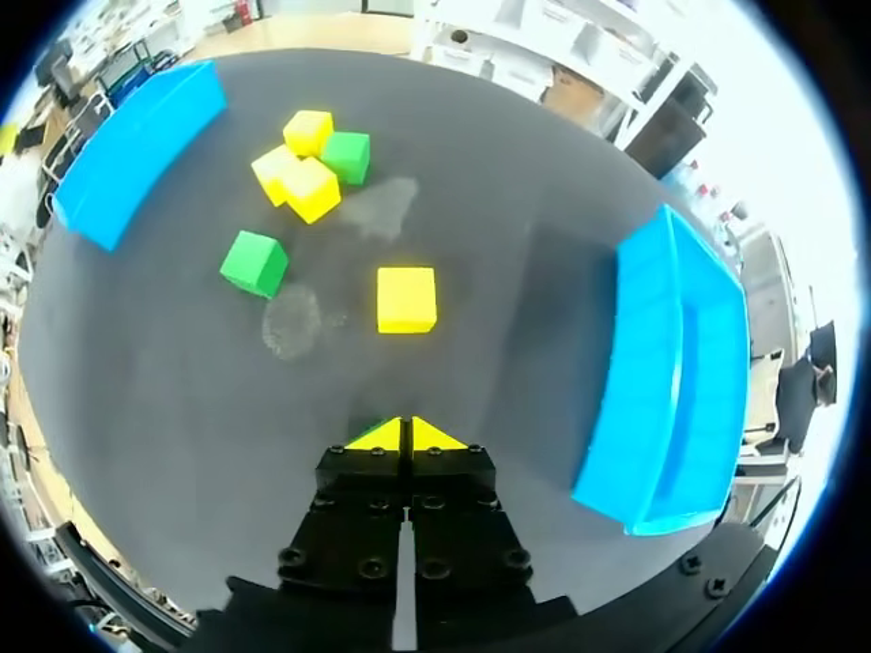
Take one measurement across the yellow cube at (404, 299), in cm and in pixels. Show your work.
Physical size ≈ 2.9 cm
Endpoints: (377, 299), (434, 299)
Size in the image = 434 − 377 = 57 px
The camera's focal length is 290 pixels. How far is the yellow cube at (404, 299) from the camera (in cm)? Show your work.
Distance from the camera = focal length × physical size / size in the image = 290 × 2.9 / 57 = 14.8 cm
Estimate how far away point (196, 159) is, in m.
0.193
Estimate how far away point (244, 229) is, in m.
0.180
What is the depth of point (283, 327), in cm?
16.6
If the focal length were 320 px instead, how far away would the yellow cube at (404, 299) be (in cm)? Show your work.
Distance from the camera = focal length × physical size / size in the image = 320 × 2.9 / 57 = 16.3 cm
